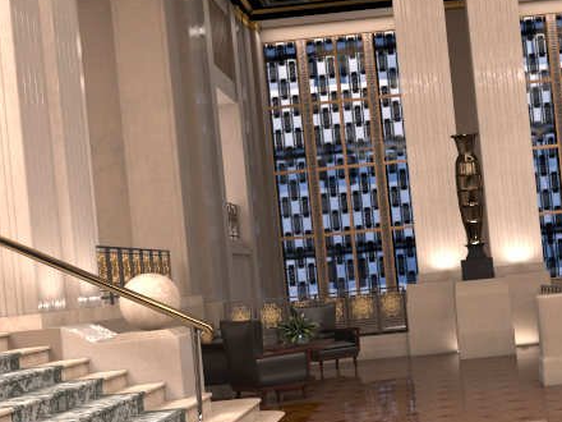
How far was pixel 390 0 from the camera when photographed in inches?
871

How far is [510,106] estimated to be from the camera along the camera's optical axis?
601 inches

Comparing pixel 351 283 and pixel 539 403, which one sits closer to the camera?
pixel 539 403

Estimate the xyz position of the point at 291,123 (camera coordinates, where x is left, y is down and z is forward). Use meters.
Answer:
(-0.24, -1.78, 23.12)

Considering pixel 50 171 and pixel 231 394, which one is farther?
pixel 231 394

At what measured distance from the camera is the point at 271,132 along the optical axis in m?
23.2

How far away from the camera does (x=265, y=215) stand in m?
22.2

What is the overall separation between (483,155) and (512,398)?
6.55 m

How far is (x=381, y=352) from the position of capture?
15202 mm

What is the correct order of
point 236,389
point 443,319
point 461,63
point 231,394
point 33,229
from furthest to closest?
point 461,63 > point 443,319 > point 231,394 > point 236,389 > point 33,229

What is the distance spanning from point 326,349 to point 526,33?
11.0 metres

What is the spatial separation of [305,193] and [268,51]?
2.99 meters

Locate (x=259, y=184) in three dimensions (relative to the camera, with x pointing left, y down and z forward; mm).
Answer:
(389, -499, 21929)

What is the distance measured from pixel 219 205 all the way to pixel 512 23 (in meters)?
5.33

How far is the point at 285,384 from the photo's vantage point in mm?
10826

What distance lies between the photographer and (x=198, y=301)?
15.3m

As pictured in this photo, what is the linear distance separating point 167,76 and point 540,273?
5.61 meters

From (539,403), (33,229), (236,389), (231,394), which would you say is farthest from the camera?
(231,394)

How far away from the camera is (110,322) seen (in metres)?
11.1

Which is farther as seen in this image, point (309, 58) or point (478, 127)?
point (309, 58)

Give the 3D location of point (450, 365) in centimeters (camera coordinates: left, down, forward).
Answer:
(-198, 180, 1302)

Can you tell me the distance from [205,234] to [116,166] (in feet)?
5.08

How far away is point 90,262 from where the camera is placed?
10852 mm
